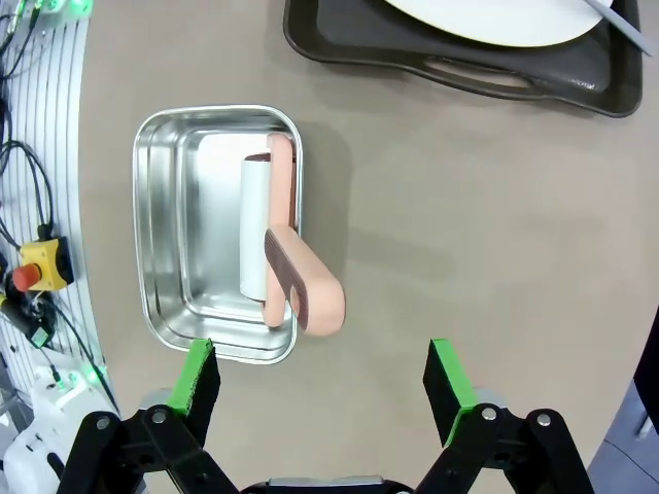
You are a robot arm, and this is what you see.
| steel tray (x, y) | (x=165, y=237) |
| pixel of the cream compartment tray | not in view |
